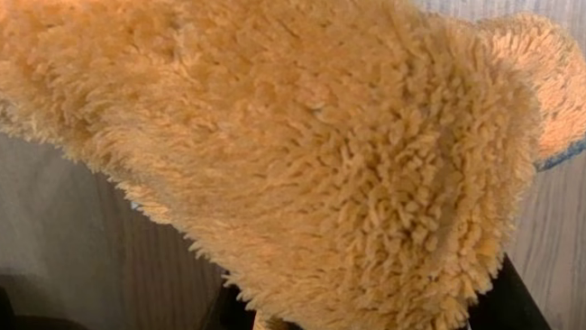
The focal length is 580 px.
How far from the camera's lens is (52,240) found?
0.51 m

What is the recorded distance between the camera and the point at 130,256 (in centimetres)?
51.5

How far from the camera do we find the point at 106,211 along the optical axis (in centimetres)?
50.0

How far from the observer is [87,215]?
0.50 m

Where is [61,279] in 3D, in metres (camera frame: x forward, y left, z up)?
(0.528, 0.212, -0.104)

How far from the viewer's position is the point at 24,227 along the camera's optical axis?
0.51 m

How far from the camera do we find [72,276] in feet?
1.73

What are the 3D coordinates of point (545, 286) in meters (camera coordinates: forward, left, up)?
(0.514, -0.227, -0.109)

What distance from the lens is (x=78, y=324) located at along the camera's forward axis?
21.49 inches

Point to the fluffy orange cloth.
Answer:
(236, 99)

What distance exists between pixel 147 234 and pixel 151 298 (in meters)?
0.07

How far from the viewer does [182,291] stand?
528 mm
